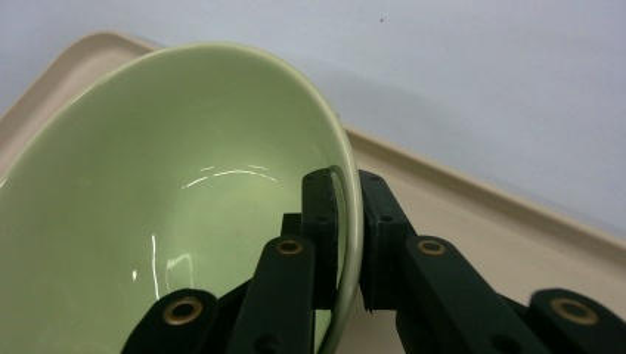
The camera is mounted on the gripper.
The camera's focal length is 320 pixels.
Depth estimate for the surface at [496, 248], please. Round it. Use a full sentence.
The z-distance from the camera to the surface at [496, 248] is 12 centimeters.
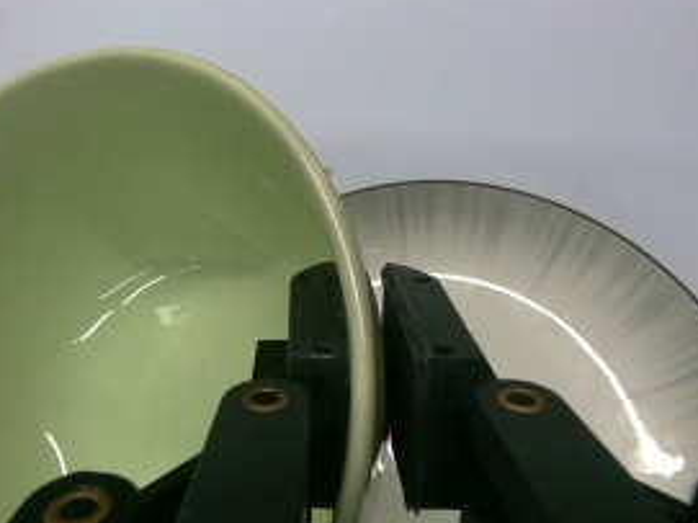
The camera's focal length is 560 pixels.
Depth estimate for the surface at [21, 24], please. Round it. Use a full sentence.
The z-distance from the camera to the surface at [21, 24] is 34 centimeters.
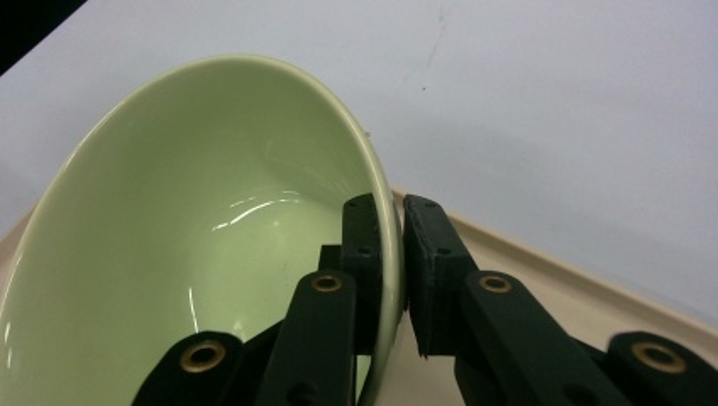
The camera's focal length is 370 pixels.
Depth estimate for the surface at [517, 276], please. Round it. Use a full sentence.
The z-distance from the camera to the surface at [517, 276] is 16 centimeters.
